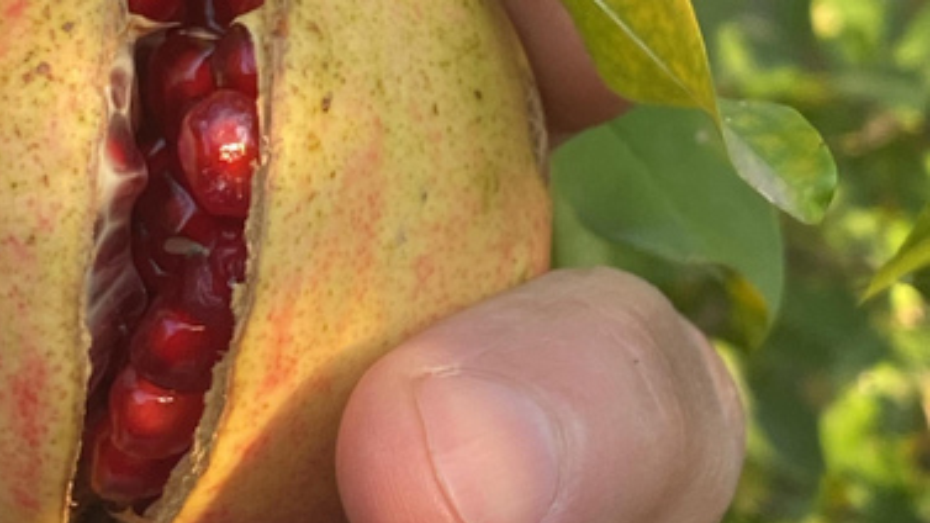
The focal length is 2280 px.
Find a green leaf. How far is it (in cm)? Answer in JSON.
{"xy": [672, 198], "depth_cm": 21.7}
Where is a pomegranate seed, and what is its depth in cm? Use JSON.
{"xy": [220, 151], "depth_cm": 16.2}
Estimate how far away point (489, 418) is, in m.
0.168
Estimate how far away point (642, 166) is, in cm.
21.9
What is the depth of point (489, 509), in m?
0.167
